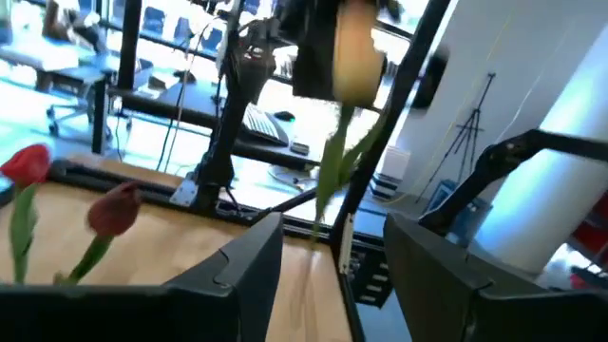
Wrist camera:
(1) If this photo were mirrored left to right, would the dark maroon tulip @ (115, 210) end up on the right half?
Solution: yes
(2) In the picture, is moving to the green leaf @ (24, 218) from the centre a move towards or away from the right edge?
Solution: away from
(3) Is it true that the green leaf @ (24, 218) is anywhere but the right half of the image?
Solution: yes
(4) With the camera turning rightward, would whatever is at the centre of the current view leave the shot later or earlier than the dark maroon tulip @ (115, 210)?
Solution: later
